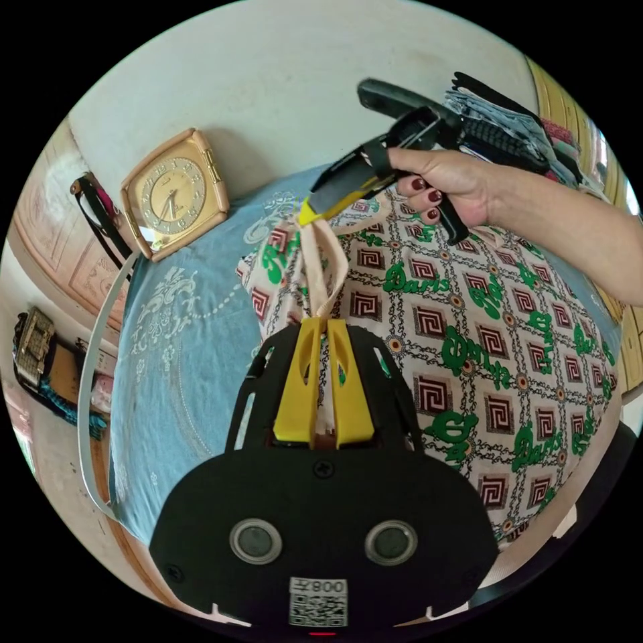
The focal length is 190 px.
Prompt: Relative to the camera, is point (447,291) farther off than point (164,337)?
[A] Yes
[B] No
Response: B

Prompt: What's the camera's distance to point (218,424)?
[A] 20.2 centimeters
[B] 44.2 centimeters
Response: A

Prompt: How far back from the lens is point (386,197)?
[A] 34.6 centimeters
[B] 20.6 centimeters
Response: A

